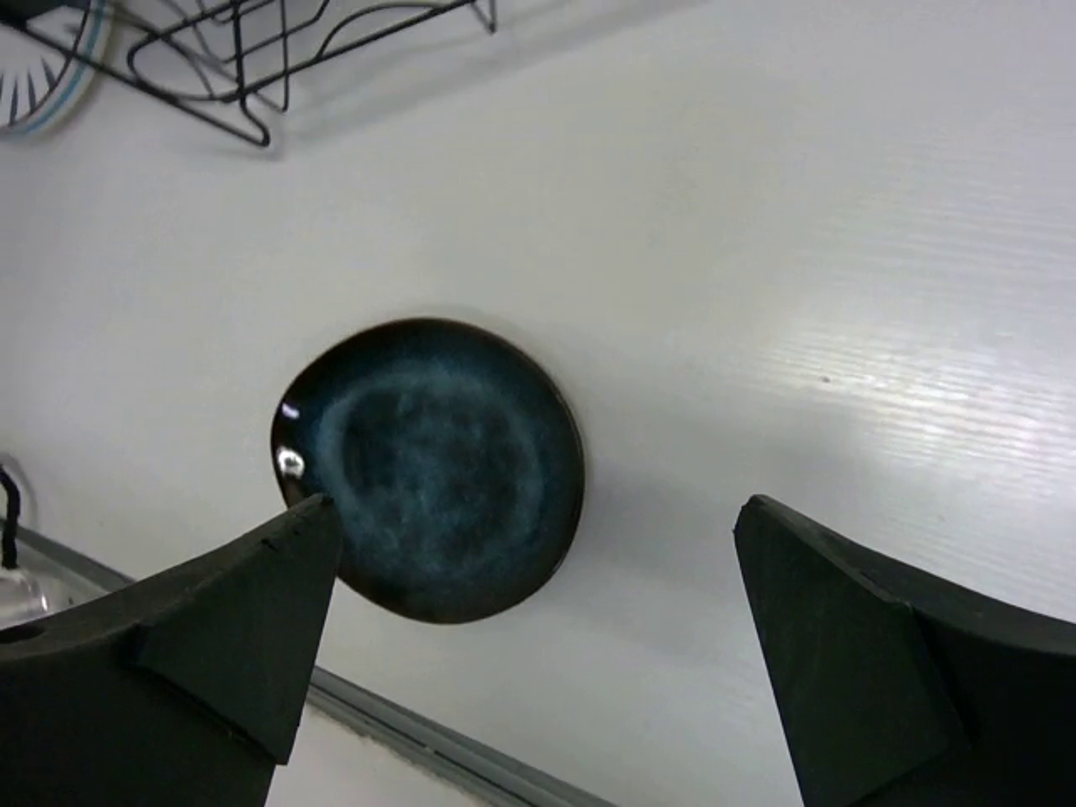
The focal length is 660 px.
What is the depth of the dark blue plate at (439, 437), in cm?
37.7
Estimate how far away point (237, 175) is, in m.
0.439
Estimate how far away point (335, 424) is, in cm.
39.7
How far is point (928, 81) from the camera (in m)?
0.288
